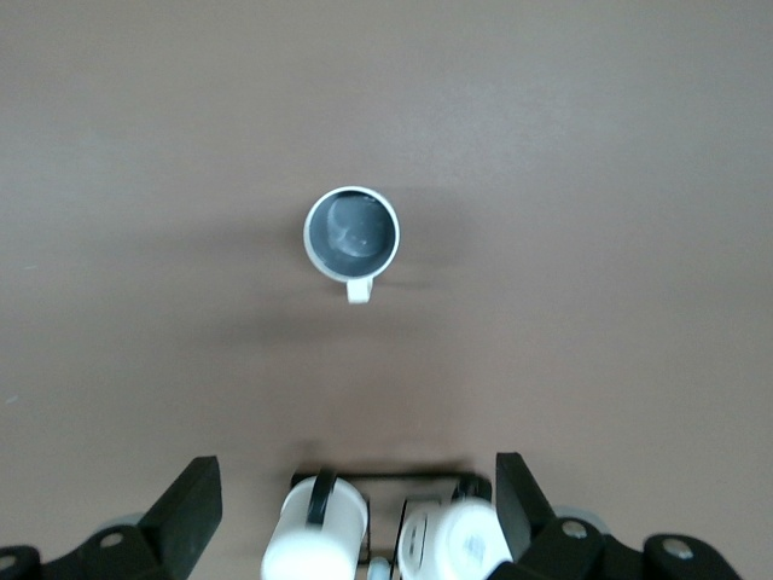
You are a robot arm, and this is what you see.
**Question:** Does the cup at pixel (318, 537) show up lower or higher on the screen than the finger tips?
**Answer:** Lower.

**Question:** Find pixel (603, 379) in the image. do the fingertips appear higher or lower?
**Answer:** Lower.

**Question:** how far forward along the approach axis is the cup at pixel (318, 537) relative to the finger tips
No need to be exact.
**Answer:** About 244 millimetres.

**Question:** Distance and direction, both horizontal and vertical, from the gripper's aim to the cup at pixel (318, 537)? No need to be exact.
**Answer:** Left 53 millimetres, then down 196 millimetres.

